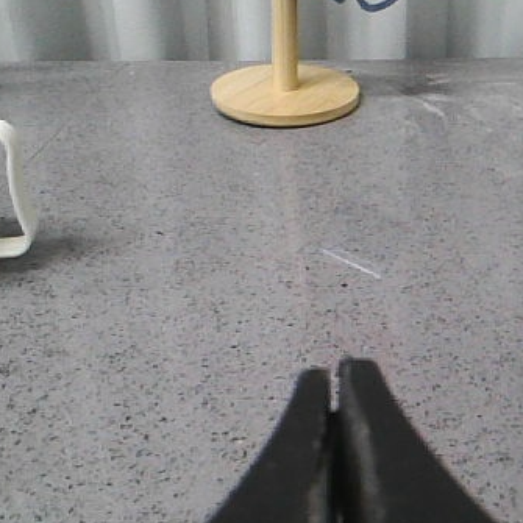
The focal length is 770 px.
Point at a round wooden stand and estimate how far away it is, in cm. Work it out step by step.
Pixel: (247, 96)
Edge pixels: (211, 94), (358, 94)
Span in pixels = 358 - 211 = 147 px
Physical span ~ 12.3 cm
Depth = focal length * physical span / span in pixels = 770 * 12.3 / 147 = 64.4 cm
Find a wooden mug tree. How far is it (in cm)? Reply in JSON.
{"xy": [281, 92], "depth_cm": 64.7}
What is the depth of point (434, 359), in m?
0.351
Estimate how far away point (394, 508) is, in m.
0.075
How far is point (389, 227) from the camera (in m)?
0.465
